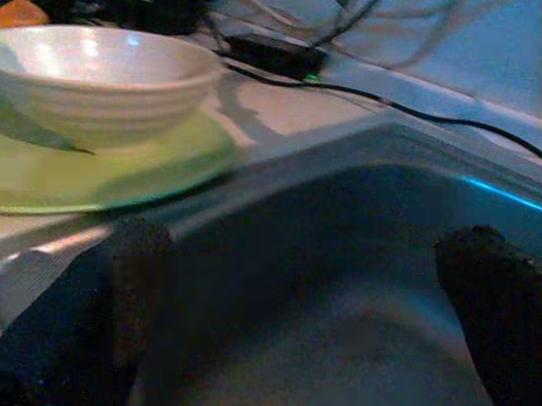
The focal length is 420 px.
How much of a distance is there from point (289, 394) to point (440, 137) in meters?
0.293

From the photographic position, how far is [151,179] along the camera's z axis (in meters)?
0.274

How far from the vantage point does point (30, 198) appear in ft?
0.799

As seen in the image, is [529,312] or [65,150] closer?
[529,312]

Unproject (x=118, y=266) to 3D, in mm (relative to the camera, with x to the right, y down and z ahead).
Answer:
(-28, 12, 76)

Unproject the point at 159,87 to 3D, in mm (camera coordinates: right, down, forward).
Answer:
(-65, -68, 243)

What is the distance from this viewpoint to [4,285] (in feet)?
0.643

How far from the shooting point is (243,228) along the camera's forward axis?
29.7 centimetres

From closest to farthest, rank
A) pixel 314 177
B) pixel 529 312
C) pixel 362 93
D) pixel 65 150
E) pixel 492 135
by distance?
pixel 529 312 → pixel 65 150 → pixel 314 177 → pixel 492 135 → pixel 362 93

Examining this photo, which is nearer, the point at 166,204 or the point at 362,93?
the point at 166,204

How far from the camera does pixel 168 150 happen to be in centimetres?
31.1

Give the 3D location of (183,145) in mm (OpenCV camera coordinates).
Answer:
(-68, -45, 320)

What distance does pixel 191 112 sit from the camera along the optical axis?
11.57 inches

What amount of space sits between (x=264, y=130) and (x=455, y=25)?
23.3cm

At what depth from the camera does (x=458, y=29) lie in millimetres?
428

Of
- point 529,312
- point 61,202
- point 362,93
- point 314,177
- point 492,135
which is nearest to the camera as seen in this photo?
point 529,312

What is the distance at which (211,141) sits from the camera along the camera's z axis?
1.084 ft

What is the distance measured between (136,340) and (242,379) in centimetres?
29.1

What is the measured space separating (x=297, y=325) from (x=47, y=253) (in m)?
0.243

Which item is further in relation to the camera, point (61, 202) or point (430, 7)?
point (430, 7)

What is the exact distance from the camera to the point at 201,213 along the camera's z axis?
0.271 metres

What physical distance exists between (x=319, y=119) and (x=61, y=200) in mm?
273

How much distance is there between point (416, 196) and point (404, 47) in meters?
0.200
